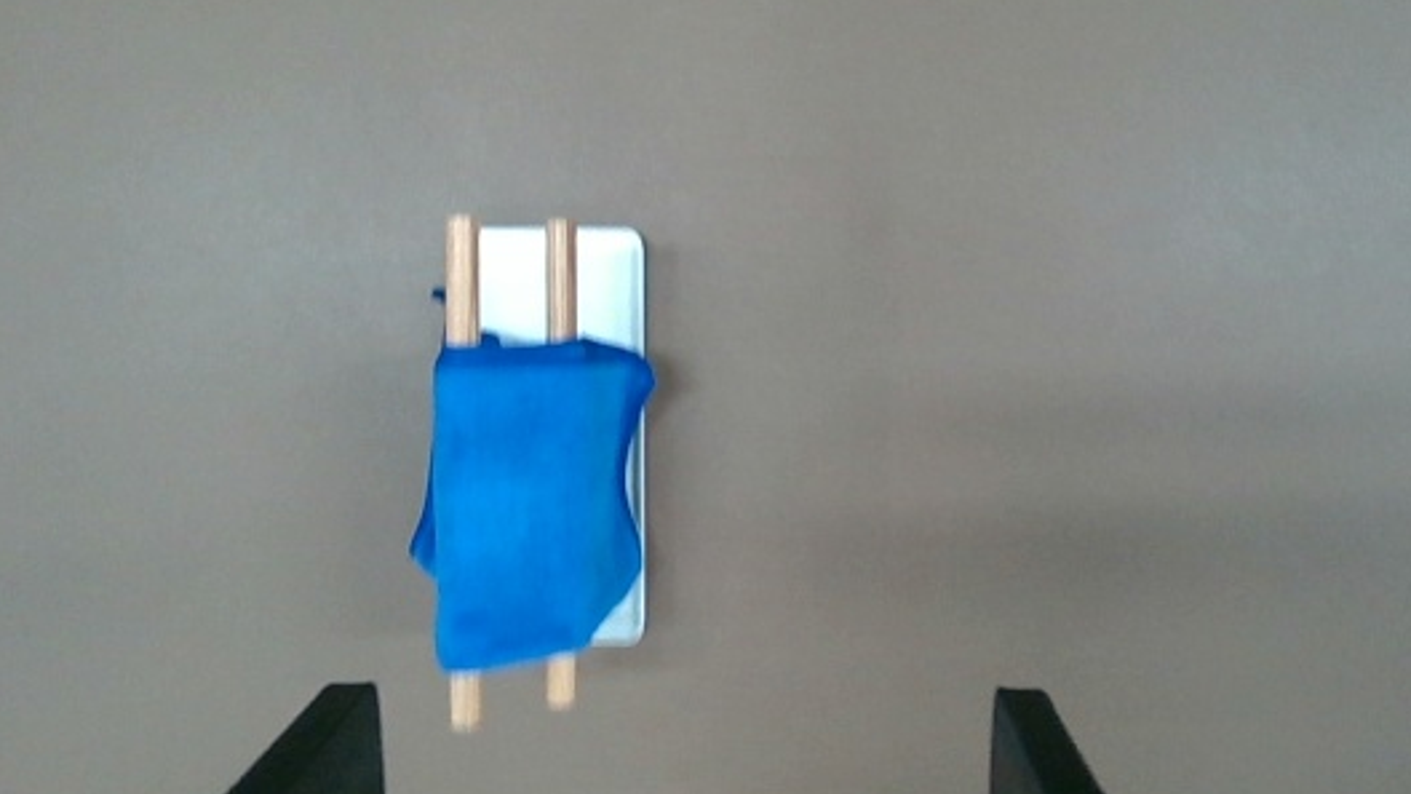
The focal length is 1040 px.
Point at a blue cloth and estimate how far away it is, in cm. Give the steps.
Location: (525, 541)
Opposite edges: (518, 661), (541, 346)
Size in pixels = √((541 − 518)² + (661 − 346)²) = 316 px
Physical size ≈ 15.3 cm
Distance from the camera = focal length × physical size ÷ size in pixels = 1040 × 15.3 ÷ 316 = 50.4 cm
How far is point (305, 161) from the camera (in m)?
0.607
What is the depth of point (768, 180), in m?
0.609
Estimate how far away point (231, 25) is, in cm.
60.4
